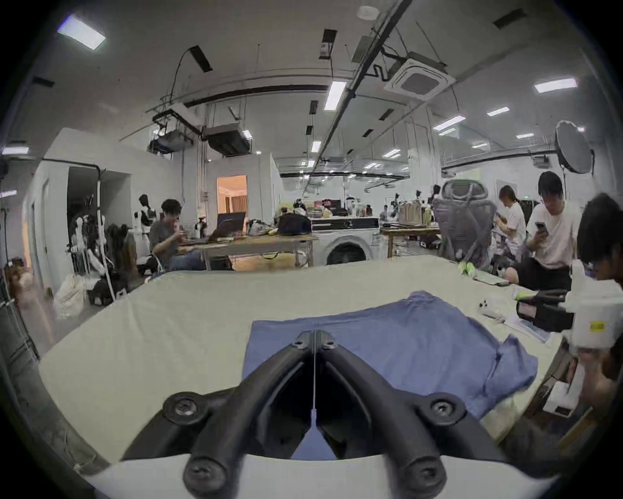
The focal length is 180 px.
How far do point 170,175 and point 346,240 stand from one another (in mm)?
5933

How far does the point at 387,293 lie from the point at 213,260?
1423 mm

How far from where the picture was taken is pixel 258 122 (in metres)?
6.30

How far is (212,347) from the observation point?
15.54 inches

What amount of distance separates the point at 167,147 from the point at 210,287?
593.5 cm

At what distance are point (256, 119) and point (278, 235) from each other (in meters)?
7.22

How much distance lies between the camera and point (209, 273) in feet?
3.37

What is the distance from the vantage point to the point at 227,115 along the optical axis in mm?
5445

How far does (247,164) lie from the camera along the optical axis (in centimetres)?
567.7

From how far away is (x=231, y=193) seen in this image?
230.75 inches

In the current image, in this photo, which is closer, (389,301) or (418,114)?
(389,301)

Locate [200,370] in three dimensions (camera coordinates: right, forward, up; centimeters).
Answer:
(-25.0, 30.9, -27.1)

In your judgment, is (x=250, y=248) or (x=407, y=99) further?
(x=407, y=99)

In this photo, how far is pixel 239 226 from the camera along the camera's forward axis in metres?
1.54

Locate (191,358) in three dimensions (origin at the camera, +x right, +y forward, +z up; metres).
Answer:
(-0.294, 0.340, -0.266)

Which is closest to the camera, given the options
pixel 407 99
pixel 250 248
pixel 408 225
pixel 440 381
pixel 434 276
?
pixel 440 381

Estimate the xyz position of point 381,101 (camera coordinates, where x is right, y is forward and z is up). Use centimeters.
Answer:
(265.1, 519.4, 563.6)

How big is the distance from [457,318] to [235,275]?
106.8 centimetres

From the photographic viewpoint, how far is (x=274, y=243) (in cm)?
124.9

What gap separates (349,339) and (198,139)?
691.9cm

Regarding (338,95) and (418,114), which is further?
(418,114)

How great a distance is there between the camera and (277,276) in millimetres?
977

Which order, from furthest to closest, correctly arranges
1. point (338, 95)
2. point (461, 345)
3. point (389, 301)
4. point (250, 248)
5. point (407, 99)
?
point (407, 99) > point (338, 95) > point (250, 248) > point (389, 301) > point (461, 345)
